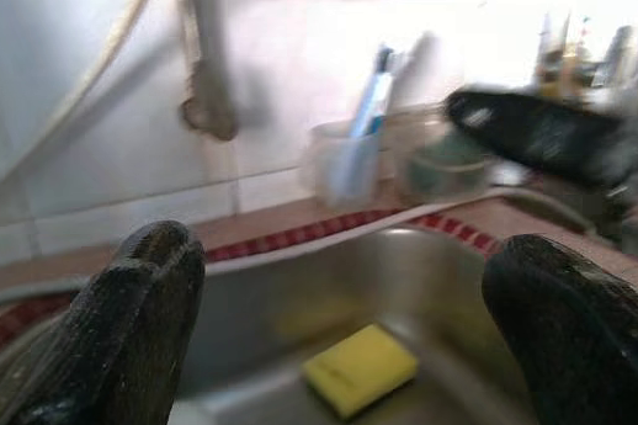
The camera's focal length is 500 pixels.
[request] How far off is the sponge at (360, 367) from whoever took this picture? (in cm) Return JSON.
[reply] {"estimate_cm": 48.4}
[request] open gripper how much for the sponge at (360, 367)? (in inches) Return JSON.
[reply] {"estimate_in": 2.8}
